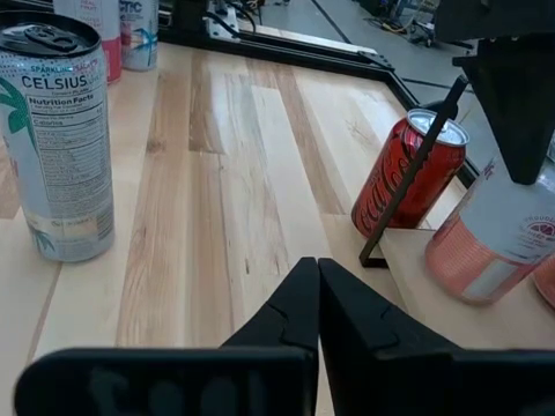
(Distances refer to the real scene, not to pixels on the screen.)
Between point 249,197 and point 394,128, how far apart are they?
0.500 ft

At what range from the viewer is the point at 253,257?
1.058 ft

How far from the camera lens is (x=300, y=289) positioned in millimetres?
82

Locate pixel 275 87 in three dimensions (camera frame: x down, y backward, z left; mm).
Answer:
(-185, -578, 2)

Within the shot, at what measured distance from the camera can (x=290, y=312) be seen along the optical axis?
0.233 feet

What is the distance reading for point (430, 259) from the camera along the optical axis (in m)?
0.292

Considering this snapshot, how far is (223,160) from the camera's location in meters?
0.413

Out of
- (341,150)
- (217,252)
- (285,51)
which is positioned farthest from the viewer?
(285,51)

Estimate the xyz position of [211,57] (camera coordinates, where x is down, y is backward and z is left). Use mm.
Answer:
(-242, -603, 106)

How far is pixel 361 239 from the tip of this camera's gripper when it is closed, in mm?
272

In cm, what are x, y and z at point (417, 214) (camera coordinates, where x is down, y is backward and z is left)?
(0.6, -33.5, -12.6)

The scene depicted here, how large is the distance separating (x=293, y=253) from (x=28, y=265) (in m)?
0.204

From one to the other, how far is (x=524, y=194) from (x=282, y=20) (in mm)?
3674

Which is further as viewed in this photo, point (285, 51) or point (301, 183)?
point (285, 51)

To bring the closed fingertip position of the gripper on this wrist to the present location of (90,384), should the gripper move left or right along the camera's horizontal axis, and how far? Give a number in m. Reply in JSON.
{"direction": "left", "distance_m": 0.029}

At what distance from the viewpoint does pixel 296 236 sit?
0.354 meters

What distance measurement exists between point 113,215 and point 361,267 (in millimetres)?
215

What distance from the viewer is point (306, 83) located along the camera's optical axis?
0.618m

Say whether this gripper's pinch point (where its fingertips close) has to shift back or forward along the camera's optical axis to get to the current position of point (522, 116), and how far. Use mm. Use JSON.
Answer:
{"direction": "forward", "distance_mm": 86}

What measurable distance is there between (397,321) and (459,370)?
0.106 ft

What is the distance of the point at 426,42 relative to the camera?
4.078 m

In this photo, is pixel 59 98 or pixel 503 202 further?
pixel 503 202

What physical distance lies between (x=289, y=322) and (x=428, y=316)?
23.0 centimetres

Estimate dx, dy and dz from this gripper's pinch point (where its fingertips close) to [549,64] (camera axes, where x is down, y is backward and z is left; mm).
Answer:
(-83, -54, -108)

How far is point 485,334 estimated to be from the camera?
10.27 inches

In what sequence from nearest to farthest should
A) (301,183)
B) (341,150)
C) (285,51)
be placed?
(301,183) < (341,150) < (285,51)

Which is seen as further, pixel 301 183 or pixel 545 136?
pixel 301 183
